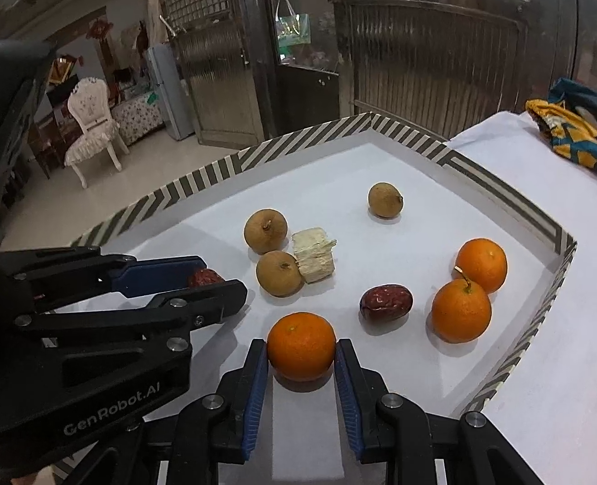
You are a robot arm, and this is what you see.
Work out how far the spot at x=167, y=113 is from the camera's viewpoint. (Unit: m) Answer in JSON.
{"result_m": 2.189}
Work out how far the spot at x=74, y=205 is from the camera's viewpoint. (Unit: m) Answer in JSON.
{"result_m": 1.973}
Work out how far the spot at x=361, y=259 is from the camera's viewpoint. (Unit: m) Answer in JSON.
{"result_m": 0.171}
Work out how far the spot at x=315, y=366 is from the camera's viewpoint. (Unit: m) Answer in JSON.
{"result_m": 0.108}
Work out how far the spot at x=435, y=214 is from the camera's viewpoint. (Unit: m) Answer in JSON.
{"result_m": 0.195}
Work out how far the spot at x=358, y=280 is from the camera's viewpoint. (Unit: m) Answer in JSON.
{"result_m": 0.159}
